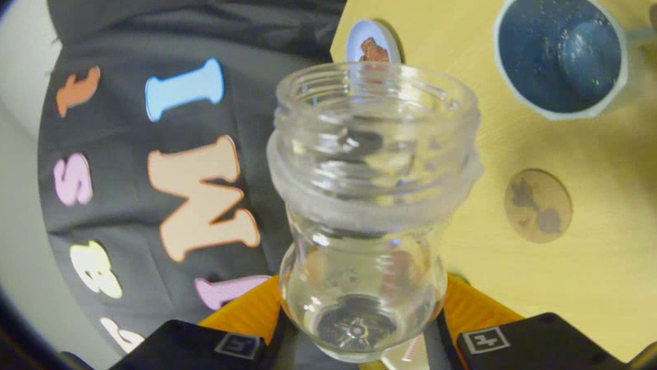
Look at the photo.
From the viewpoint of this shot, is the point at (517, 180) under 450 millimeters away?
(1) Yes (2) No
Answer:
(1) Yes
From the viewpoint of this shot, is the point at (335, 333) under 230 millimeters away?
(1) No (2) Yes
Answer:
(2) Yes
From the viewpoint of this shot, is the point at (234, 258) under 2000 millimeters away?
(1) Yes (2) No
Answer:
(1) Yes
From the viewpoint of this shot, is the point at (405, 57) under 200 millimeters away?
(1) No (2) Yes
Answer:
(1) No
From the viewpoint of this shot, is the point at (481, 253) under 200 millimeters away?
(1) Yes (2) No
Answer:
(2) No
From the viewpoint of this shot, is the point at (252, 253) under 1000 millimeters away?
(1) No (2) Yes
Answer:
(2) Yes
